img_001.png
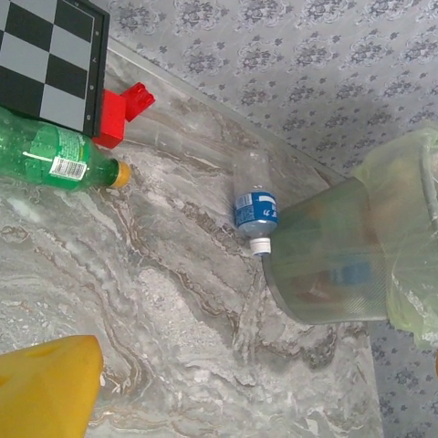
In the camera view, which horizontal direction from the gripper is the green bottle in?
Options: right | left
left
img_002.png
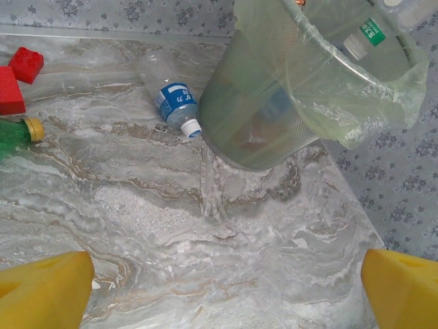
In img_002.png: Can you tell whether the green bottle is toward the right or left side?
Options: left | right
left
